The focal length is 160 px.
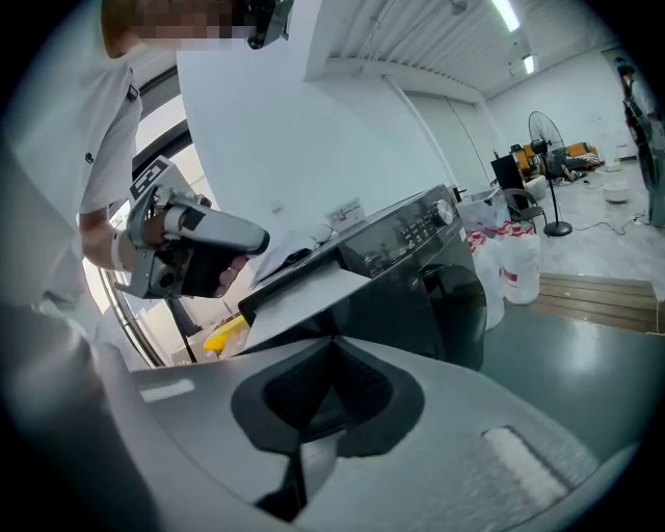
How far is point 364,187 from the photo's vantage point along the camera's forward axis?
1205 mm

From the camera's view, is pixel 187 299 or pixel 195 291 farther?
pixel 187 299

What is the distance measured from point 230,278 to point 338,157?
1.322 meters

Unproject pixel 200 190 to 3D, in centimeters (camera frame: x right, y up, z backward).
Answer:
(-124.2, 67.2, -115.9)

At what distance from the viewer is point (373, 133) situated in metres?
1.215

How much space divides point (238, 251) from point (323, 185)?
1.131m

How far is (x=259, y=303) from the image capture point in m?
0.252

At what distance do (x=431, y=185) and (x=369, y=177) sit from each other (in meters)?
0.765

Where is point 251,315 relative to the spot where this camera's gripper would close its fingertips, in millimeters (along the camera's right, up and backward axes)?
(-133, -41, -146)

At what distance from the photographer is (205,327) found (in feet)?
3.951

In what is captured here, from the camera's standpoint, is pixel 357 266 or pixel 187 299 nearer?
pixel 357 266

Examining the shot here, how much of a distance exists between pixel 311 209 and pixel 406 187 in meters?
0.929

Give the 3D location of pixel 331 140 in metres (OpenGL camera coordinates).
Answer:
(0.005, 1.003, -1.119)

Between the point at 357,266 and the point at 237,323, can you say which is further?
the point at 237,323

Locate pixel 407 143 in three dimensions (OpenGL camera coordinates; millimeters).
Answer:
(795, 1227, -1320)

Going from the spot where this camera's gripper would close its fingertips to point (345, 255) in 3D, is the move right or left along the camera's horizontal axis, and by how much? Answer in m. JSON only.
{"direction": "right", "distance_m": 0.031}

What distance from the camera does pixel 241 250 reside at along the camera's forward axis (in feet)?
0.448

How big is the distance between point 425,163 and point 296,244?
1770 millimetres

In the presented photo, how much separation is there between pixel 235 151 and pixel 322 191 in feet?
2.480

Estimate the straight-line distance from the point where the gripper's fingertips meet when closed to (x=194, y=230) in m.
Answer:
0.138

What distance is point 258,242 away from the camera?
0.454 feet

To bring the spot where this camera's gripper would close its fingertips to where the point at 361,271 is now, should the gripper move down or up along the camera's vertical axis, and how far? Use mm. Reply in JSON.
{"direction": "up", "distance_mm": 35}

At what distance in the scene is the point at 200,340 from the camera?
2.775ft

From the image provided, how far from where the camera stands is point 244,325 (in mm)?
735

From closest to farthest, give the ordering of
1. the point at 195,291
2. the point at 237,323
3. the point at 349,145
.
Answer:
the point at 195,291, the point at 237,323, the point at 349,145

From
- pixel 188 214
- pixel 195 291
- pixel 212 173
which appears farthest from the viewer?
pixel 212 173

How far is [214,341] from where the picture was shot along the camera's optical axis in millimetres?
693
